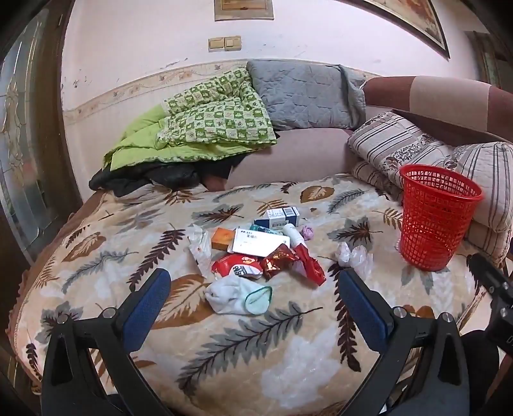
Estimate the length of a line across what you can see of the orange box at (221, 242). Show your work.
Actual size ≈ 4.9 cm
Opposite edges: (220, 250), (224, 228)
Size in pixels = sqrt((224 - 220)^2 + (250 - 228)^2) = 22 px
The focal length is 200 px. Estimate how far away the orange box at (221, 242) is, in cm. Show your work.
Distance from the camera = focal length * actual size / size in pixels = 200 * 4.9 / 22 = 44.5 cm
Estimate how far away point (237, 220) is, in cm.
51.5
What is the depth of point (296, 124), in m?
0.81
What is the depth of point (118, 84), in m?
0.71
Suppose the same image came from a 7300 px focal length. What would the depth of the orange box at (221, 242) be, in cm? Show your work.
Distance from the camera = focal length * actual size / size in pixels = 7300 * 4.9 / 22 = 1625.9 cm
